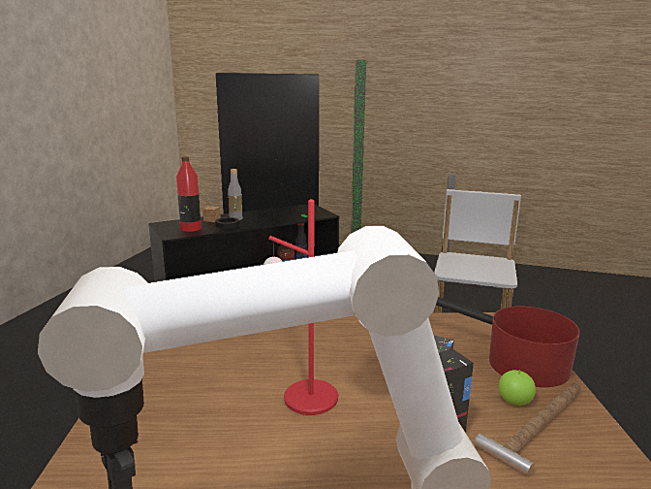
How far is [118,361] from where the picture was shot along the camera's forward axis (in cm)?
56.9

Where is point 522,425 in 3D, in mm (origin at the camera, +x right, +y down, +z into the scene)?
(410, 376, 1074)

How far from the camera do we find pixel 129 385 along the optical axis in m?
0.611

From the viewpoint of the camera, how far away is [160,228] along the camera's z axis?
2293mm

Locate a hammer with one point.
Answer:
(526, 434)

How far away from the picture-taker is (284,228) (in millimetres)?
2700

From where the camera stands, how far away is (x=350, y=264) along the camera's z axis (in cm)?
61.6

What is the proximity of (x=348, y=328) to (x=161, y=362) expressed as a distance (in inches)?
19.86

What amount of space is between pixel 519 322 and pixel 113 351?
42.99 inches

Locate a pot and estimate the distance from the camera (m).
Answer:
(523, 353), 1.190 m

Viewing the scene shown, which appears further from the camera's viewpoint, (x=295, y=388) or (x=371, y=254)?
(x=295, y=388)

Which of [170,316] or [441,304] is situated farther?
[441,304]

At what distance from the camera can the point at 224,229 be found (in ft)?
7.507

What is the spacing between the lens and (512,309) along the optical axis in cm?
134.9

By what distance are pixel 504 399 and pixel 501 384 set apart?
3.3 centimetres

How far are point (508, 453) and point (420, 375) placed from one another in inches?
16.95

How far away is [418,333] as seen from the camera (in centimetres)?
64.3

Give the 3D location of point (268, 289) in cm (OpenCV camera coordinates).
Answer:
(-6.4, 5.2, 59.7)

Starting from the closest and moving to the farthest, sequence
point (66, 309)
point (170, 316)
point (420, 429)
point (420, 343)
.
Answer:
point (66, 309)
point (170, 316)
point (420, 343)
point (420, 429)
